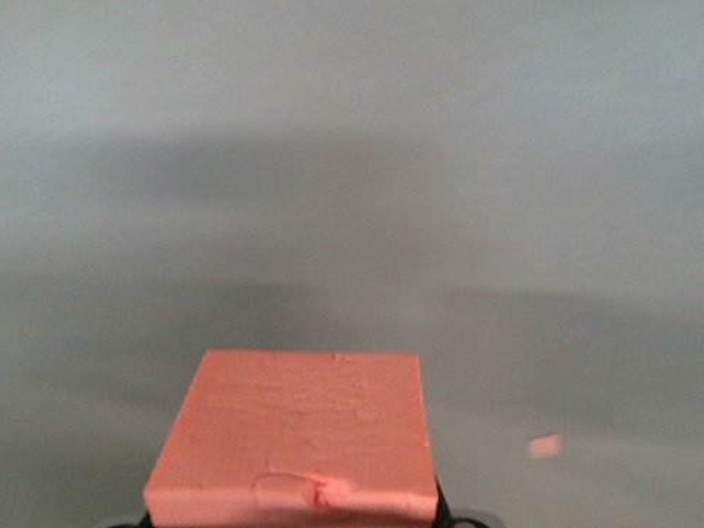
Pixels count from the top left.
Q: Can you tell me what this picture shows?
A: It shows a large orange-pink block with a scuffed top in front of a dark gripper's edges, above a smooth grey surface where a small orange-pink fragment lies.
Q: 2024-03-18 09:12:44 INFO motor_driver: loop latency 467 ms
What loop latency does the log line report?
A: The log line reports a loop latency of 467 ms.
Q: Is the orange block at pixel (297, 454) or the tiny orange crumb at pixel (541, 446) the nearer one?
A: The orange block.
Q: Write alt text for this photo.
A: A salmon-orange block at the bottom edge of a plain grey surface, with a tiny piece of similar colour to its right.
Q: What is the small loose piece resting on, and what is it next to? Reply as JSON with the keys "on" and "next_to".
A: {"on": "grey surface", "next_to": "large orange block"}
